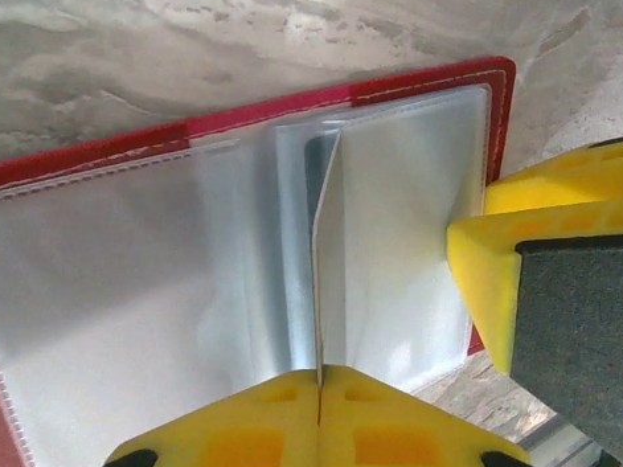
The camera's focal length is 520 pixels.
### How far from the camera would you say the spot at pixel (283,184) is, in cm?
Approximately 11.9 centimeters

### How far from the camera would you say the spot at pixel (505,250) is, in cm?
Approximately 11.7 centimeters

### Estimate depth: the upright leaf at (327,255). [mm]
Approximately 128 millimeters

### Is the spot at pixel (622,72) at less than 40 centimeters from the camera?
Yes

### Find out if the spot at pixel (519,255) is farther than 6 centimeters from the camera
Yes

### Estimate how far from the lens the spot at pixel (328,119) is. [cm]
Approximately 11.9 centimeters

